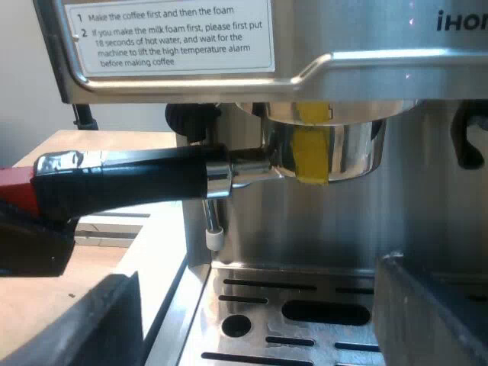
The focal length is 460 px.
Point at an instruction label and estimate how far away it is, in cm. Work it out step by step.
Position in the image: (171, 34)
Edge pixels: (73, 39), (272, 34)
Span in the image = √((272 − 73)² + (39 − 34)²) = 199 px
Physical span ≈ 6.9 cm
Distance from the camera = focal length × physical span ÷ span in the image = 460 × 6.9 ÷ 199 = 15.9 cm
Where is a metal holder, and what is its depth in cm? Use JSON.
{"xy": [328, 152], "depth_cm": 20.9}
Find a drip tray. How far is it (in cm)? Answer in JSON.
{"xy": [305, 305], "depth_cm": 31.1}
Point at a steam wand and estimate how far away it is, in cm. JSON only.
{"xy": [211, 221], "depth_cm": 32.4}
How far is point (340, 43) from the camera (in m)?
0.15
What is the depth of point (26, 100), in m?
1.38
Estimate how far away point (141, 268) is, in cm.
36.3
